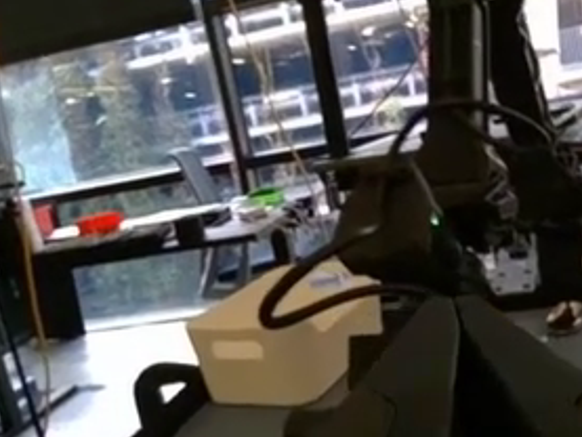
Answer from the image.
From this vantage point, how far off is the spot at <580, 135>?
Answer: 3.9 ft
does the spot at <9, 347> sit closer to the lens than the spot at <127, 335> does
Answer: yes
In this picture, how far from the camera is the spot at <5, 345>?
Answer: 9.8 ft
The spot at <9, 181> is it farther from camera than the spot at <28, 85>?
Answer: no
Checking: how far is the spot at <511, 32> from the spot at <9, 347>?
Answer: 9.2 ft
